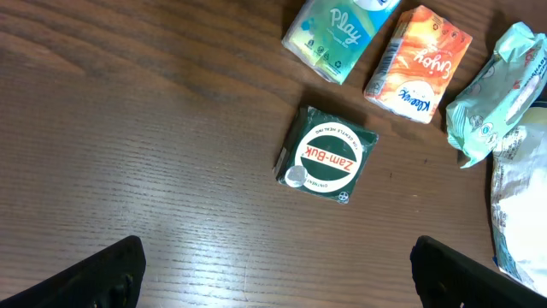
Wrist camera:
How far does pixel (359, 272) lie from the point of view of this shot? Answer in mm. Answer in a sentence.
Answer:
Looking through the camera, pixel (359, 272) is about 277 mm away.
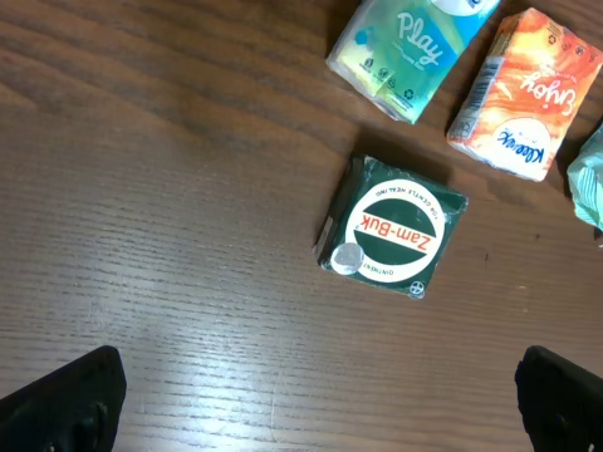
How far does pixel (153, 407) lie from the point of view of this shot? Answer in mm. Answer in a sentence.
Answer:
Looking through the camera, pixel (153, 407) is about 233 mm away.
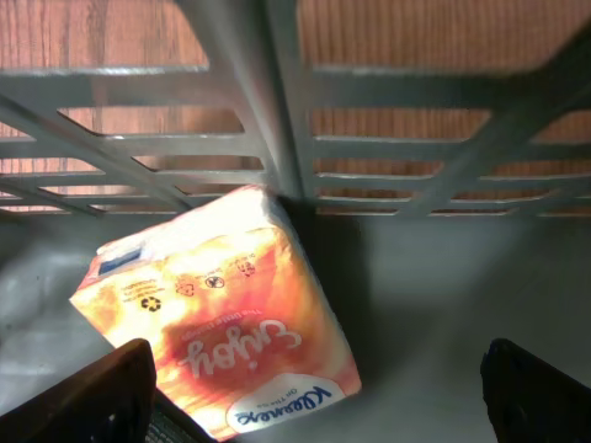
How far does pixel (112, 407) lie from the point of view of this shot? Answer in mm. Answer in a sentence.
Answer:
Looking through the camera, pixel (112, 407) is about 83 mm away.
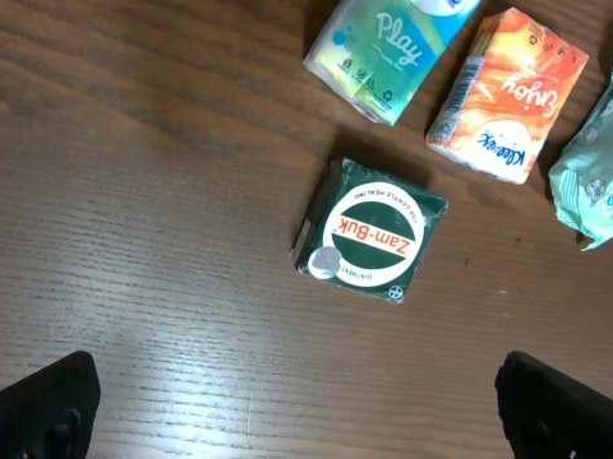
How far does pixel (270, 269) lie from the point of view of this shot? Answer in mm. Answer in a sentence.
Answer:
Looking through the camera, pixel (270, 269) is about 229 mm away.
